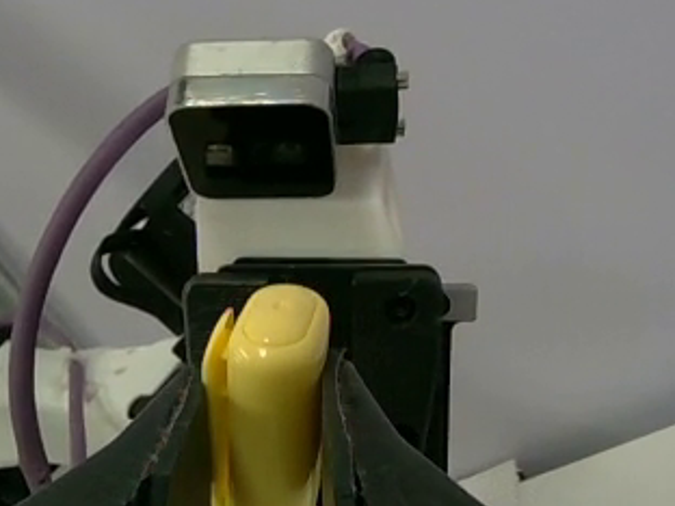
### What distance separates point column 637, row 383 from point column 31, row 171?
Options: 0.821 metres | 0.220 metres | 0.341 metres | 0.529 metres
0.529 metres

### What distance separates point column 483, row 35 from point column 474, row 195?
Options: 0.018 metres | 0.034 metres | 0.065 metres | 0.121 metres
0.121 metres

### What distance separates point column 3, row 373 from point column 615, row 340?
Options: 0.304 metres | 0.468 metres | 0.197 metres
0.468 metres

